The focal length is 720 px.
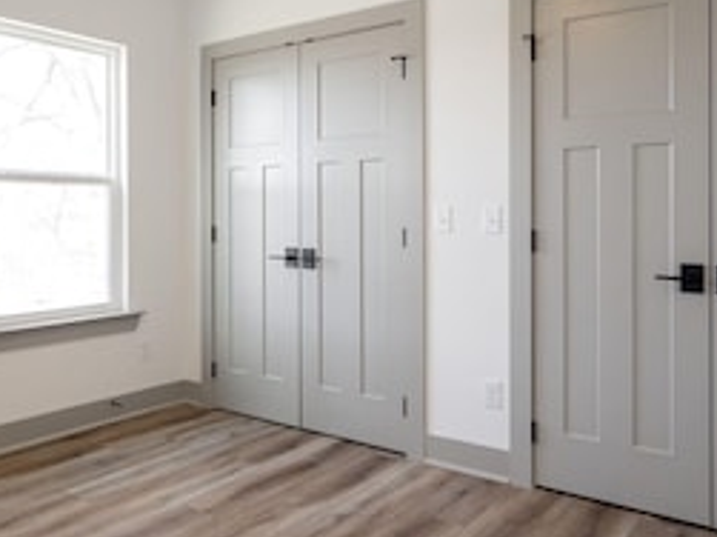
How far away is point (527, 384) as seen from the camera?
141 inches

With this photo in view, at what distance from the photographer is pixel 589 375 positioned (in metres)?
3.47

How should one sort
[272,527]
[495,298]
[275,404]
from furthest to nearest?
1. [275,404]
2. [495,298]
3. [272,527]

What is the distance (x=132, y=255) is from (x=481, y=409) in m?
2.17

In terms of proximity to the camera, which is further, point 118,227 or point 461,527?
point 118,227

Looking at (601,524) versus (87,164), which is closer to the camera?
(601,524)

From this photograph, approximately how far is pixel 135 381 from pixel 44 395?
0.67 metres

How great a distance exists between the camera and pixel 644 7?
3236mm

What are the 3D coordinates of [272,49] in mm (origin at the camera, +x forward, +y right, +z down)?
(4214, -537, -1319)

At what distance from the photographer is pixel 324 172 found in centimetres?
412

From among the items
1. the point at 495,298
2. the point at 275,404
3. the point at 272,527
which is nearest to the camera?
the point at 272,527

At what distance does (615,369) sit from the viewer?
3.42 meters

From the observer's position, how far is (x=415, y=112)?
3.78 meters

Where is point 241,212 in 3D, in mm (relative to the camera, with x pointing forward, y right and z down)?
(4429, -760, -358)

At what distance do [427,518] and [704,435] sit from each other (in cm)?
113

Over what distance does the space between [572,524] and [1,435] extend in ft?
8.87

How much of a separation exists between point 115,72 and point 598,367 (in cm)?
306

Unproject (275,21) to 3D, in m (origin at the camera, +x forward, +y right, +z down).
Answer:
(4.19, -0.52, -1.48)

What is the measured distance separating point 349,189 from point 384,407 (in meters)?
1.18

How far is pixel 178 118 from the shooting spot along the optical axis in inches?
180

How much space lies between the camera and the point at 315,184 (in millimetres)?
4147

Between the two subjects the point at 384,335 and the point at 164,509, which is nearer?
the point at 164,509

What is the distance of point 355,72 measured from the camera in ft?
13.0
